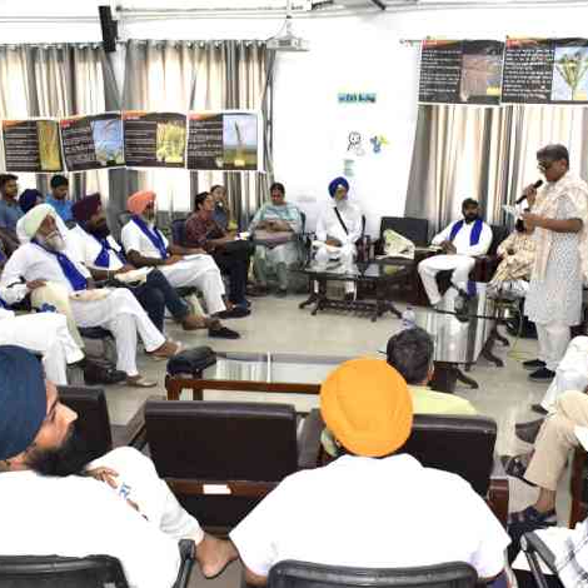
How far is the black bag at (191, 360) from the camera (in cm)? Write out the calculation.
Edges: (166, 365), (217, 358)
Physical size ~ 28.8 cm
Apparent size = sqrt((217 - 166)**2 + (365 - 358)**2) = 51 px
Focal length ~ 710 px
Distance = focal length * physical size / apparent size = 710 * 28.8 / 51 = 400.9 cm
